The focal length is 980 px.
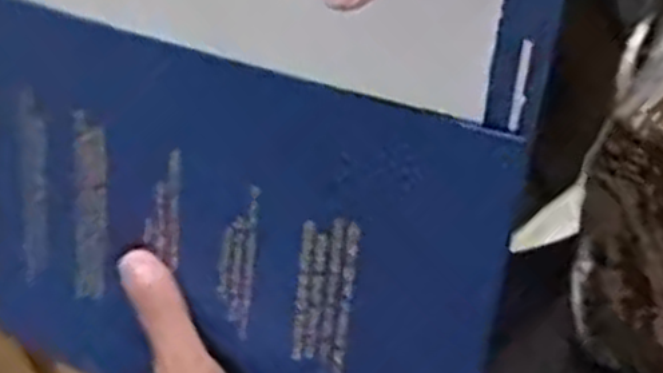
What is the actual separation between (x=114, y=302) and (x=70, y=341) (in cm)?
4.6

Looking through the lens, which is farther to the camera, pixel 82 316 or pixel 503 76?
pixel 82 316

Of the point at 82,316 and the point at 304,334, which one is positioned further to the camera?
the point at 82,316

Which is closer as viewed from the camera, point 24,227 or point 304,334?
point 304,334

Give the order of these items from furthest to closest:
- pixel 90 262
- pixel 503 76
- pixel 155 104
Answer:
pixel 90 262
pixel 155 104
pixel 503 76

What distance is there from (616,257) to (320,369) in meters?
0.15

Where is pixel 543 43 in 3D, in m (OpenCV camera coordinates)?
(0.079, -0.054, 0.368)

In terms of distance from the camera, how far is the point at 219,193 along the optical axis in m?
0.46

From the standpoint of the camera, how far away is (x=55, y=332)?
54.0 cm

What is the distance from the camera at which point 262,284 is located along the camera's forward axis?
47.0 cm

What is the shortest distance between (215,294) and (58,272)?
99 mm

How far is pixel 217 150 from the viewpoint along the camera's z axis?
1.468 feet

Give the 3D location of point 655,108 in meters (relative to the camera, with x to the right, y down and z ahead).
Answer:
(0.118, -0.029, 0.366)

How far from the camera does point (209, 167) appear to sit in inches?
17.83

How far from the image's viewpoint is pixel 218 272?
1.570 ft

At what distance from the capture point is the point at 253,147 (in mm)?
441

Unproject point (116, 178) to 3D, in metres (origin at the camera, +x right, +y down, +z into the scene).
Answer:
(-0.107, -0.004, 0.482)

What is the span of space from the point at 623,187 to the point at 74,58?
0.26 metres

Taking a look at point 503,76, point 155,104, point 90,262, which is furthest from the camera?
point 90,262

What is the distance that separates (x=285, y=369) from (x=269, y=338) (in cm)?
1.7

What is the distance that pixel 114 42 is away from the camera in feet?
1.44

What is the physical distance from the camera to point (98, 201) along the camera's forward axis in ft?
1.63

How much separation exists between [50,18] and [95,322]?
0.17 meters
